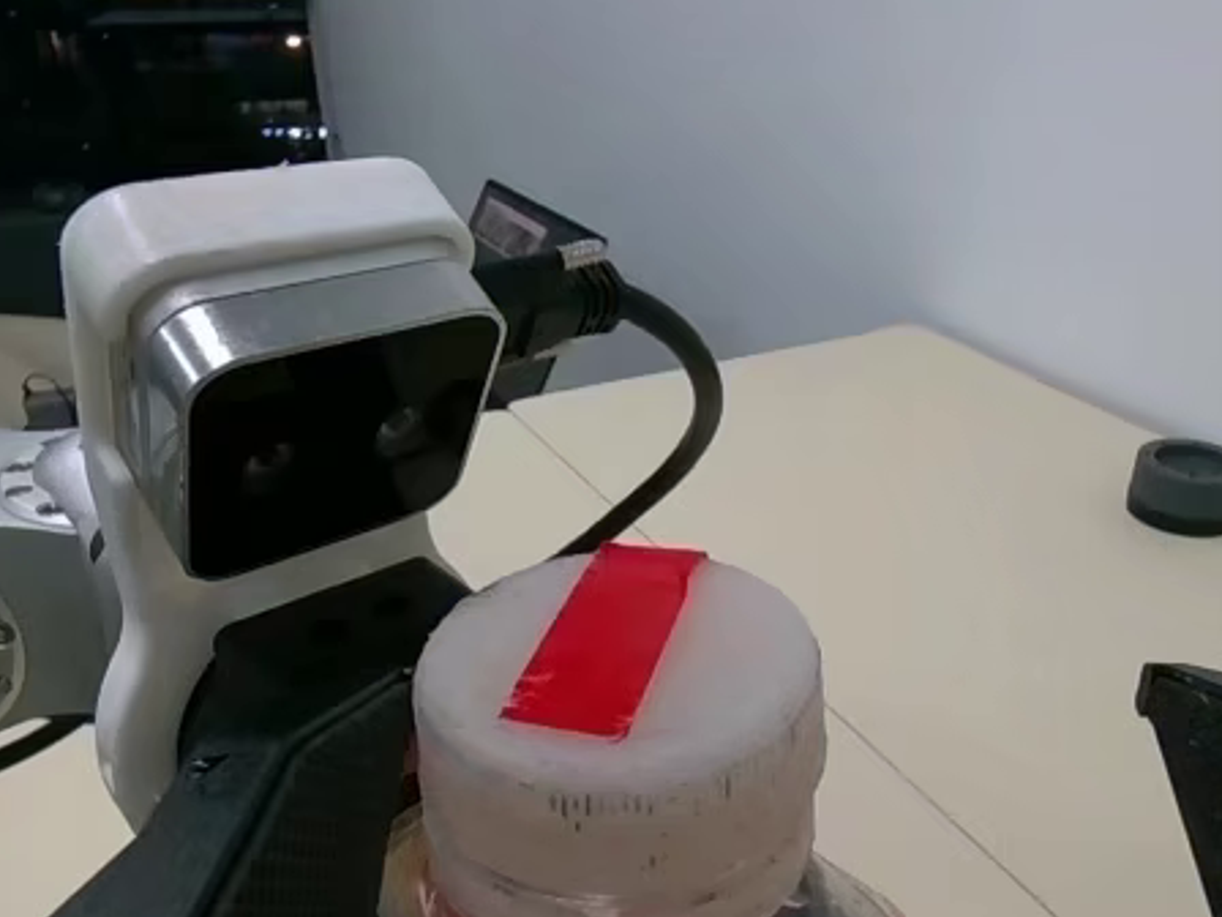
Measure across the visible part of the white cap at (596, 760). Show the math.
Physical span ≈ 3.8 cm
Edges: (421, 760), (822, 760)
Span in pixels = 822 - 421 = 401 px
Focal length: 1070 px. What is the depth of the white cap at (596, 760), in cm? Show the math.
Distance = focal length × physical span / span in pixels = 1070 × 3.8 / 401 = 10.1 cm
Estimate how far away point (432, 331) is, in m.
0.130
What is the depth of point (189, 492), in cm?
12.7
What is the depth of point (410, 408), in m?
0.139
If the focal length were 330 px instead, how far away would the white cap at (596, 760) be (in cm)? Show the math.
Distance = focal length × physical span / span in pixels = 330 × 3.8 / 401 = 3.1 cm
